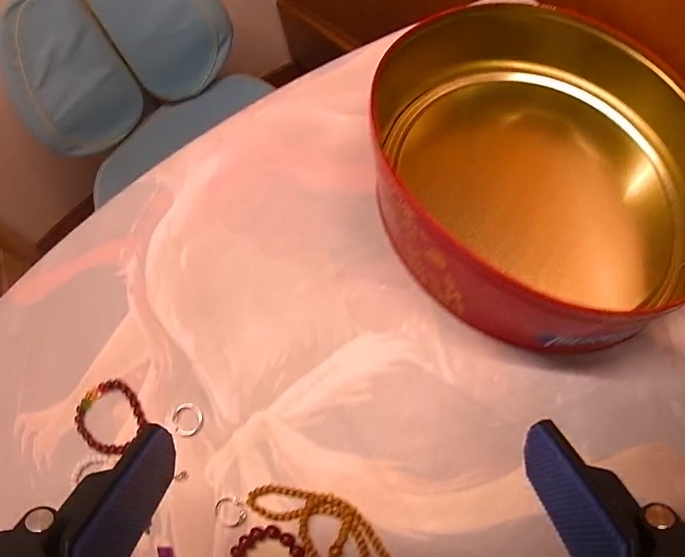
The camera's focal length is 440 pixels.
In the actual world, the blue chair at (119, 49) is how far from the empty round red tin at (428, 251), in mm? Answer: It comes to 777 millimeters.
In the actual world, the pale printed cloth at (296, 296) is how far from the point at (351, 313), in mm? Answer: It comes to 41 millimeters.
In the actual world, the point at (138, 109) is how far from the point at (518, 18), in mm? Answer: It comes to 776 millimeters.
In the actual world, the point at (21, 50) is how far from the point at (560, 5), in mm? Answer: It comes to 863 millimeters.
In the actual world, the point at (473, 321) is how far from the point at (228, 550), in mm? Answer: It comes to 223 millimeters.
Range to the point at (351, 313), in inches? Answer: The camera is 11.5 inches from the point at (351, 313).
